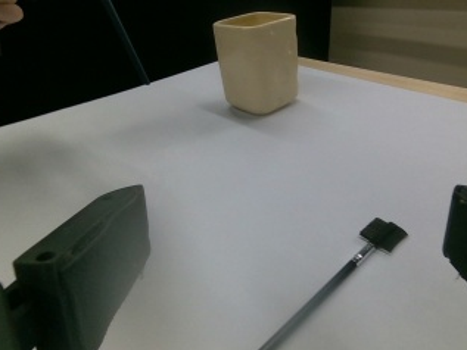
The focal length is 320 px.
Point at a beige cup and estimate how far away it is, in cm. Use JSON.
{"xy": [254, 36], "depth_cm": 35.5}
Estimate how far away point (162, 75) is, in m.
0.907
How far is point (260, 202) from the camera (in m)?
0.275
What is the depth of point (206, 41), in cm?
96.0
